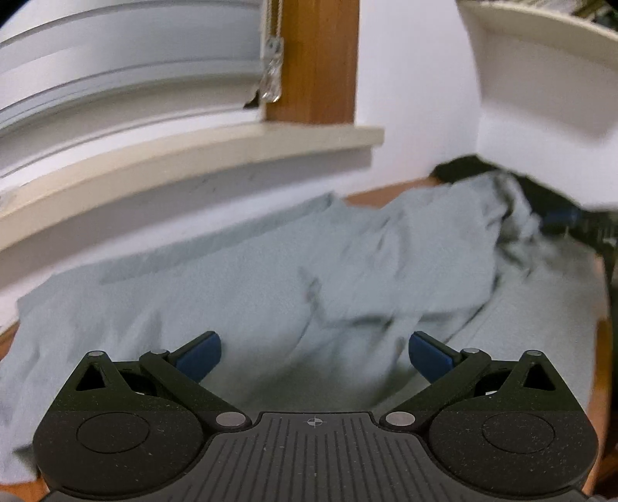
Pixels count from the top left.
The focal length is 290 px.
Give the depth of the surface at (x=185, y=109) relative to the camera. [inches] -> I'd estimate 11.8 inches.
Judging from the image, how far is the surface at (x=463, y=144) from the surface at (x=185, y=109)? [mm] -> About 642 millimeters apart.
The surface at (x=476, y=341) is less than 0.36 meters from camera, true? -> yep
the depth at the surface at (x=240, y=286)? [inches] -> Around 8.4 inches.
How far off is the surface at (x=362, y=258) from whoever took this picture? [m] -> 0.246 meters or so.
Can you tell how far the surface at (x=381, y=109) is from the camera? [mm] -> I'd say 406 millimeters.
